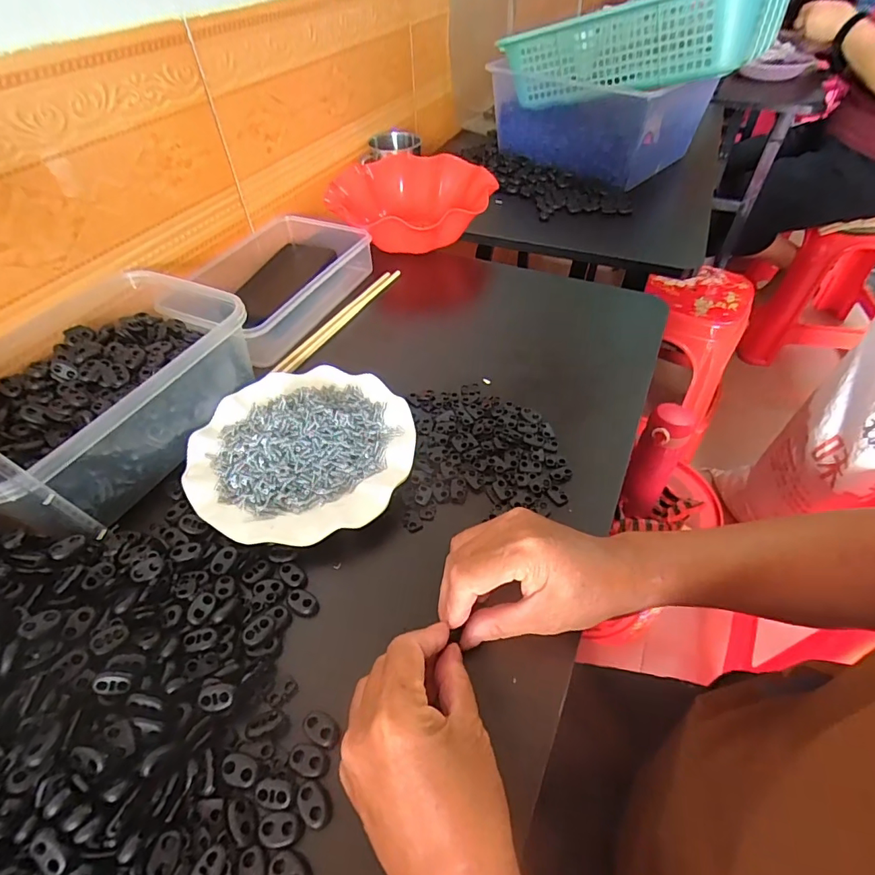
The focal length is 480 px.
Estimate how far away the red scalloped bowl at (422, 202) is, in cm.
67.8
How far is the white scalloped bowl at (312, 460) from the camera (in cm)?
39.9
